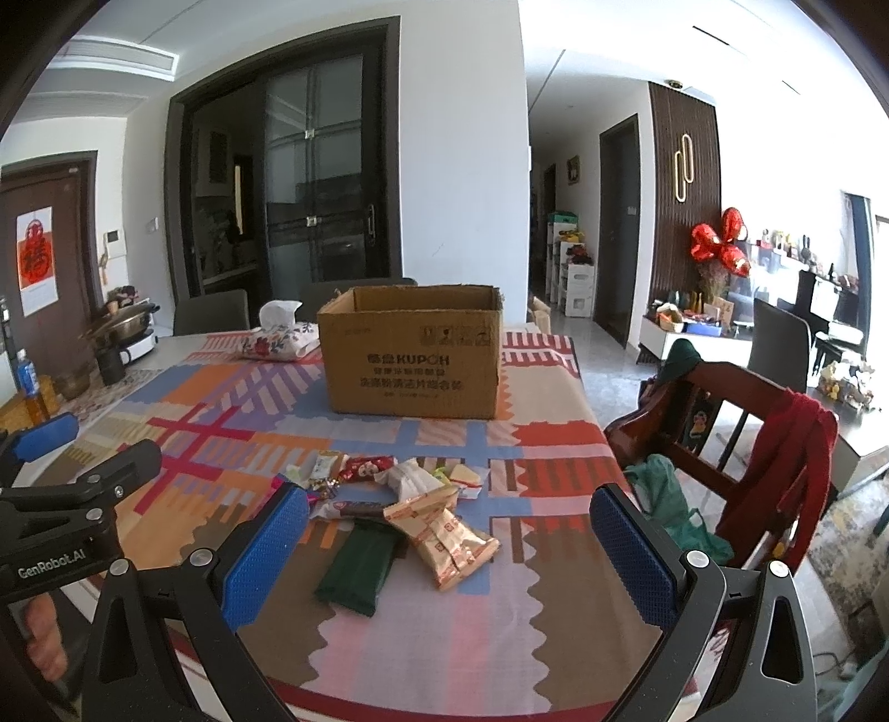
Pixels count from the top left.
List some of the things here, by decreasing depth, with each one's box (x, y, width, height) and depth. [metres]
cardboard box: [527, 297, 24, 37]; 1.652 m
wooden chair: [605, 362, 191, 191]; 0.562 m
green bag: [624, 454, 110, 110]; 0.458 m
cardboard box: [317, 285, 185, 134]; 0.413 m
red snack packet: [337, 456, 60, 27]; 0.343 m
orange snack packet: [383, 486, 117, 105]; 0.245 m
green bag: [314, 519, 91, 98]; 0.228 m

